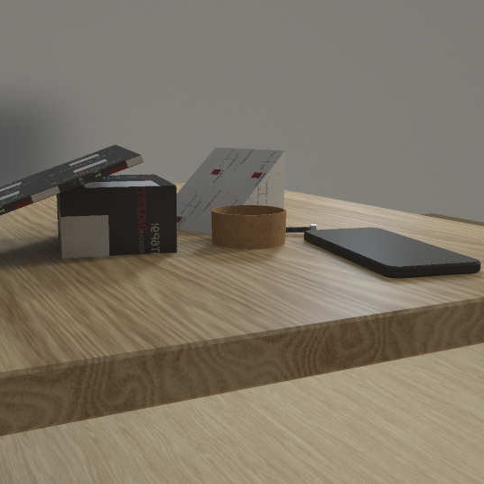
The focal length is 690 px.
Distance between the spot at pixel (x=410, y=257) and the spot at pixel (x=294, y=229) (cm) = 15.4
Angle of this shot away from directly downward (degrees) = 79
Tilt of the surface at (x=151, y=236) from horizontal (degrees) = 90
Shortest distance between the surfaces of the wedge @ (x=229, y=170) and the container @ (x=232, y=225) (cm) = 1.0
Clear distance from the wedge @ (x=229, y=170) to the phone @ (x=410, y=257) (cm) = 6.8
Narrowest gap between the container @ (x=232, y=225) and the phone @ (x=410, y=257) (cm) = 1.8
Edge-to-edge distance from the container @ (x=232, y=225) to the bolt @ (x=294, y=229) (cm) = 1.6
